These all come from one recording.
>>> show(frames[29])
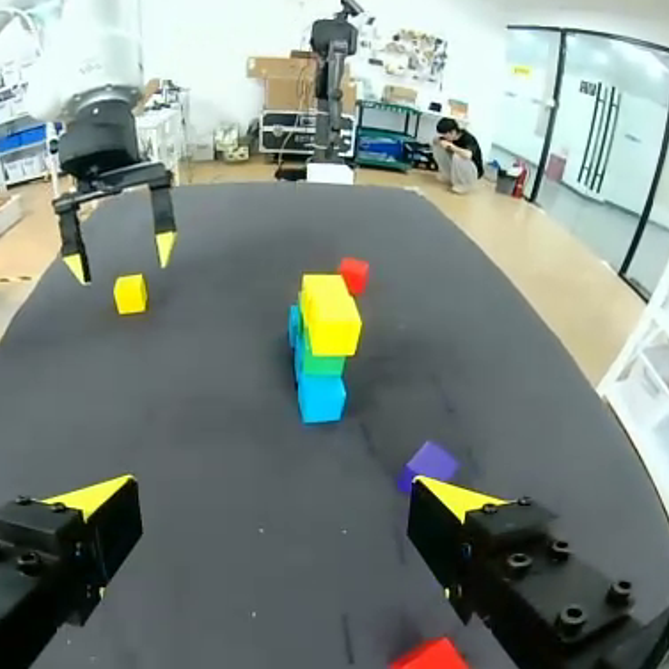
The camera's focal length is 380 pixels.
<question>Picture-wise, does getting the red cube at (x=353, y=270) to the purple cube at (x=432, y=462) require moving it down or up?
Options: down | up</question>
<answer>down</answer>
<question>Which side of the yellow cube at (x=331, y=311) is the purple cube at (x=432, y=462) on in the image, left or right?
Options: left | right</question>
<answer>right</answer>
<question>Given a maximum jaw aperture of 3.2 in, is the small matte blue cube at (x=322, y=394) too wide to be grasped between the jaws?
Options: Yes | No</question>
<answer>No</answer>
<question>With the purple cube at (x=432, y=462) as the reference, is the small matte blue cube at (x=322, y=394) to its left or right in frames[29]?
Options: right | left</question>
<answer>left</answer>
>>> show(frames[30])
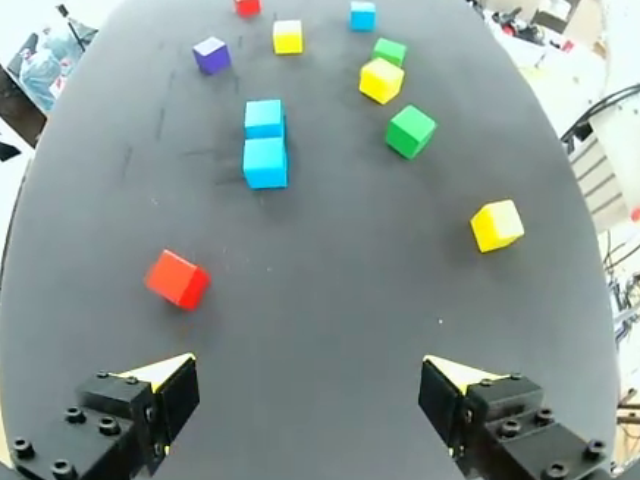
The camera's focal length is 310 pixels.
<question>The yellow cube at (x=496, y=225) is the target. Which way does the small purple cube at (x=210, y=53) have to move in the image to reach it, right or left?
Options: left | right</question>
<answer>right</answer>
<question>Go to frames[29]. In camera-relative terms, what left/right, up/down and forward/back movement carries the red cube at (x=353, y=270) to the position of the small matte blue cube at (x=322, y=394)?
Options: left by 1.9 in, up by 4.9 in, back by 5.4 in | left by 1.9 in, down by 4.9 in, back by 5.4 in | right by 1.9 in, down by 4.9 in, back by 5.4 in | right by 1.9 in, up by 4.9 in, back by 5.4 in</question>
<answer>left by 1.9 in, down by 4.9 in, back by 5.4 in</answer>
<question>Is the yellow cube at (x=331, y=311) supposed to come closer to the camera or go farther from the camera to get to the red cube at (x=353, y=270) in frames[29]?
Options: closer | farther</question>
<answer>farther</answer>
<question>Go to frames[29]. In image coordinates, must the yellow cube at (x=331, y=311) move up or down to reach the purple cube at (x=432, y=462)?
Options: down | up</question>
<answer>down</answer>
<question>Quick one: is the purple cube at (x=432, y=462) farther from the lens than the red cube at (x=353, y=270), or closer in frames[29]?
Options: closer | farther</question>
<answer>closer</answer>
